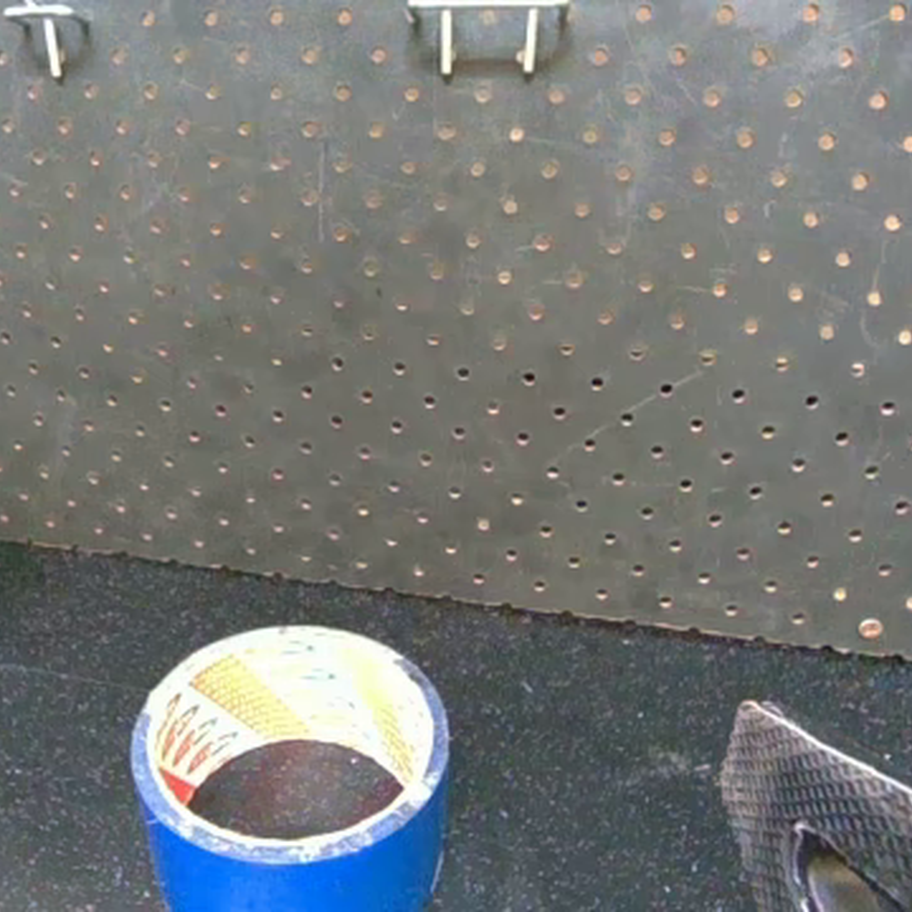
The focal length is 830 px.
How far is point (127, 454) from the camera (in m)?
0.382
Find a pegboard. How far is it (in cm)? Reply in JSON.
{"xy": [647, 338], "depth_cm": 31.3}
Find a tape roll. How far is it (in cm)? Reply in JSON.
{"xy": [282, 687], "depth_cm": 27.7}
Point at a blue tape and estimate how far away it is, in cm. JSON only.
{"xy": [366, 872], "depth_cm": 20.9}
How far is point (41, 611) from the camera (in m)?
0.369
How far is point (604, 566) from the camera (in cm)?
34.8
